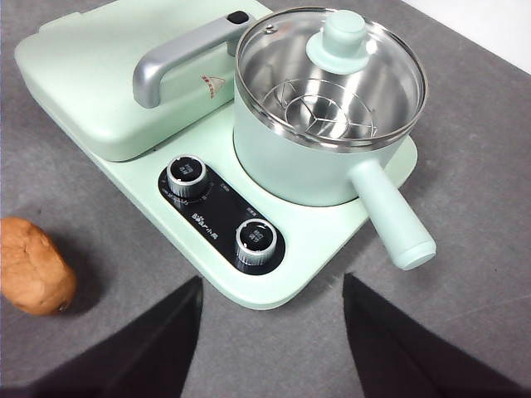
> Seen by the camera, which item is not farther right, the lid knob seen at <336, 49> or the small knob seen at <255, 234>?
The small knob
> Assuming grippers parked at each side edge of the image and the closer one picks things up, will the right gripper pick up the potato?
No
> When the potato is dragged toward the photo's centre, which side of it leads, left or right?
Right
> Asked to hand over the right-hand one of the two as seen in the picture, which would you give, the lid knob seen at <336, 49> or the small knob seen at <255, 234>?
The lid knob
